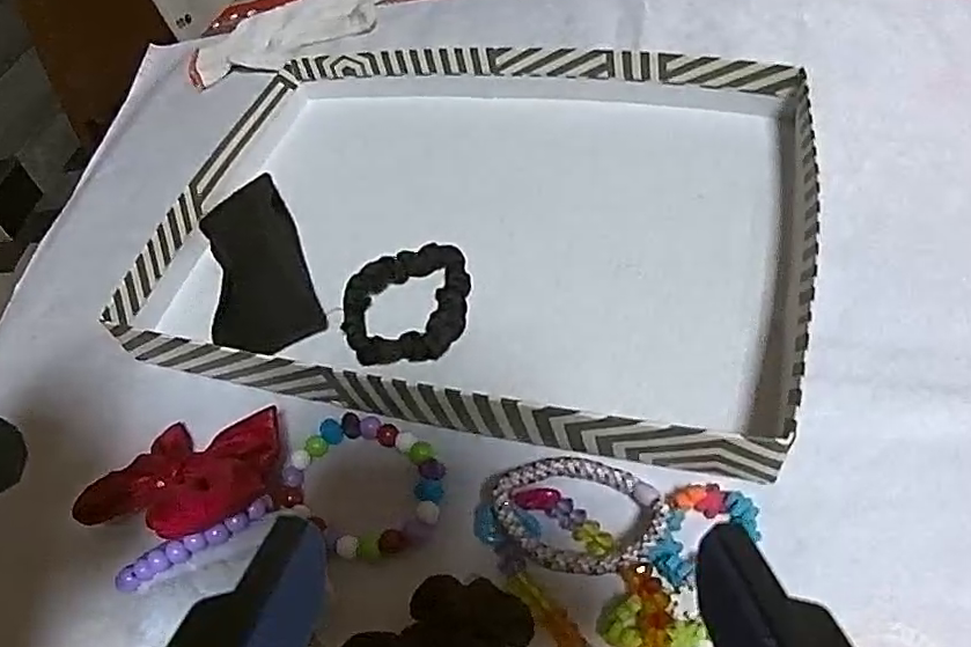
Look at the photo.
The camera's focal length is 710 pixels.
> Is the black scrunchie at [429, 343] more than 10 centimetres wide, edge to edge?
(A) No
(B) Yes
(A)
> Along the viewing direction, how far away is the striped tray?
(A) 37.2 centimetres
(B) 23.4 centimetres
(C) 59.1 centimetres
(B)
